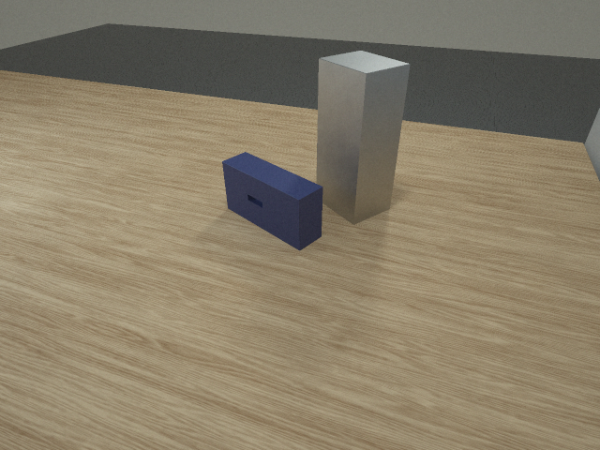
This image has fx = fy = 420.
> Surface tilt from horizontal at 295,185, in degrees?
0 deg
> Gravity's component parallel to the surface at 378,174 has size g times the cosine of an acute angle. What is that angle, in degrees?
0 deg
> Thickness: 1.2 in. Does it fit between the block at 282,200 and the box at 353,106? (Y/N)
Y
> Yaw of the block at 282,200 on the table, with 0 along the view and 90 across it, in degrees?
46 deg
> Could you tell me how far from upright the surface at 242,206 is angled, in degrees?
0 deg
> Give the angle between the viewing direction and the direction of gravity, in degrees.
55 deg
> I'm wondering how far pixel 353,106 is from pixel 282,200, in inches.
6.2 in
